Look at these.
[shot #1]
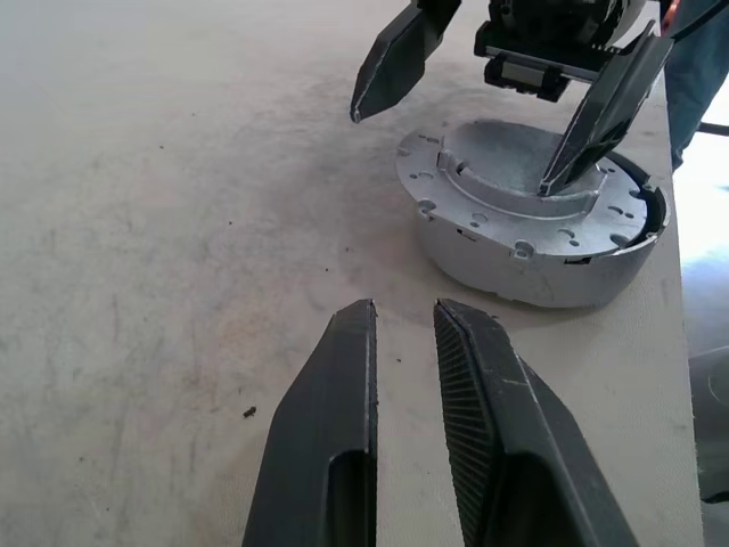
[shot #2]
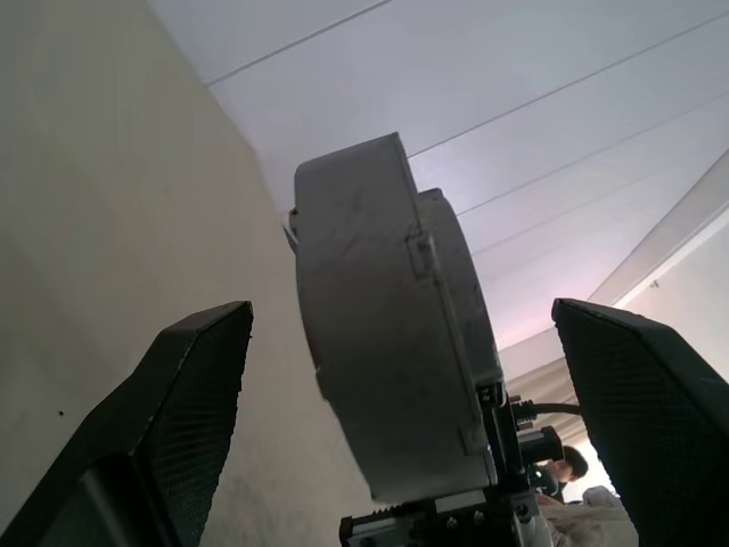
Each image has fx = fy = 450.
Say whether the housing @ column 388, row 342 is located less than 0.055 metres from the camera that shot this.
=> nope
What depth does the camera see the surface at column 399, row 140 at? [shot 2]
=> 0.108 metres
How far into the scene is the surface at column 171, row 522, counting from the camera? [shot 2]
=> 0.063 metres
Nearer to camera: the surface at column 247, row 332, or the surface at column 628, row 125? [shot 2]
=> the surface at column 247, row 332
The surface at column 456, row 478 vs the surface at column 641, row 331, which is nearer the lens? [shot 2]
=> the surface at column 641, row 331
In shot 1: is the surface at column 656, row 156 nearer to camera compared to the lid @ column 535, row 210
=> nope
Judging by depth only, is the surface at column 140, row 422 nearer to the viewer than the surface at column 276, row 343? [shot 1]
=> yep
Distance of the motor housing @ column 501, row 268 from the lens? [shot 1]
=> 0.156 metres
